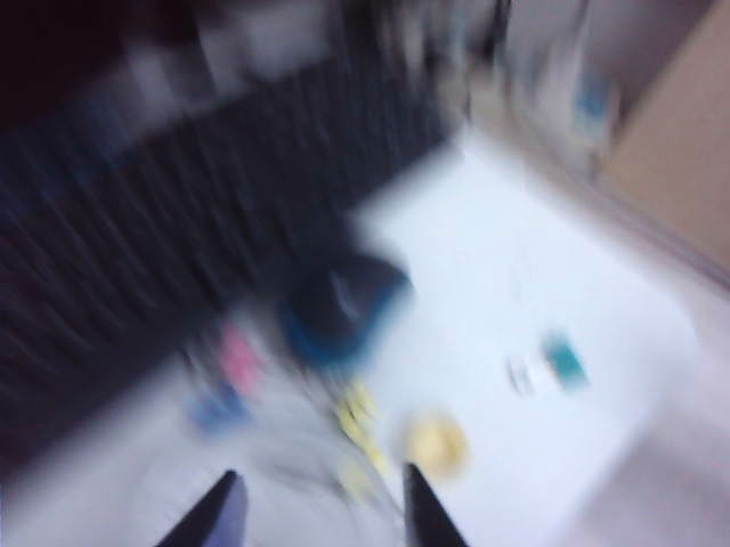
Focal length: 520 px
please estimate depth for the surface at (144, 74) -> The camera is 14.7in from the surface at (144, 74).
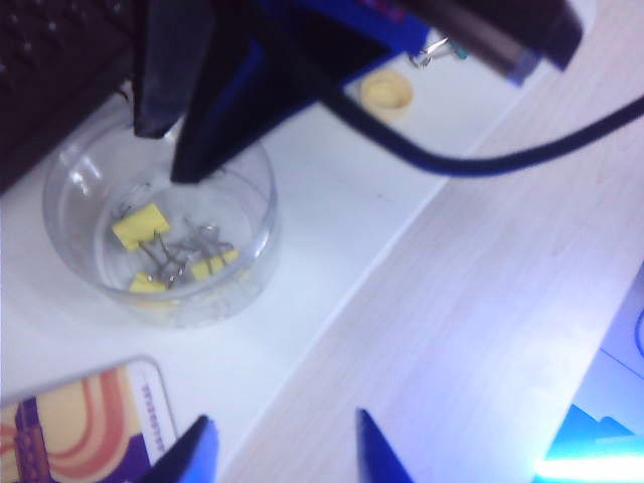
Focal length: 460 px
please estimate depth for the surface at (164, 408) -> The camera is 9.1in from the surface at (164, 408).
